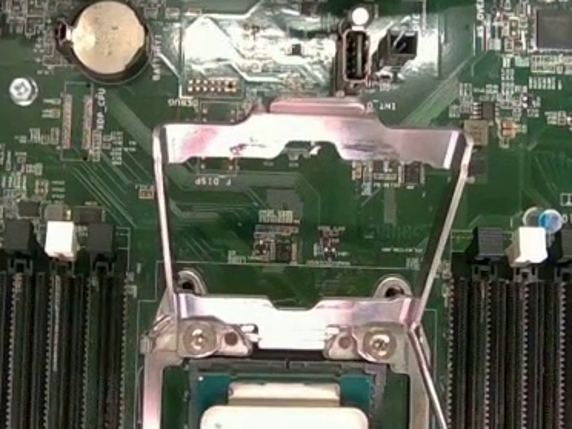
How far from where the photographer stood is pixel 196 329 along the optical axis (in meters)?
0.16

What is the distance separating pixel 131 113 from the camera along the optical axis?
0.537 feet

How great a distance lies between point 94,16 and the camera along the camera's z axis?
15.9 centimetres

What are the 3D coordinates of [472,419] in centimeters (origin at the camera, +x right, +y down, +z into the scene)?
(4.9, 5.4, 16.4)

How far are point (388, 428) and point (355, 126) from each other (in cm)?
8.0

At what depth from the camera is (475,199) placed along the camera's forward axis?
17.0 centimetres

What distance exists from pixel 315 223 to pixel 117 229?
53 mm

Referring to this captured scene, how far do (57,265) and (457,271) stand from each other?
0.10 metres

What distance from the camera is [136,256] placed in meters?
0.16

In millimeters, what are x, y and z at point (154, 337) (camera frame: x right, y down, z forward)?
(-35, 32, 159)

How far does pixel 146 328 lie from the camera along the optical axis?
160 mm

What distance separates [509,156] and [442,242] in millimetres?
31

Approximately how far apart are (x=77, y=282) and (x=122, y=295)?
0.01 m

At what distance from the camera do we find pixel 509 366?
0.16m

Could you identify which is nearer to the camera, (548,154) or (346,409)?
(346,409)

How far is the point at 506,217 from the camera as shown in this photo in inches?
6.69

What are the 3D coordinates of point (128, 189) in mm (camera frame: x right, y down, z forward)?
(-43, -7, 163)

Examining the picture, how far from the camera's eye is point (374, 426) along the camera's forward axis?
0.16 meters

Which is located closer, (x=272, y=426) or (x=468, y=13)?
(x=272, y=426)

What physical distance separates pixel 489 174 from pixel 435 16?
46 millimetres
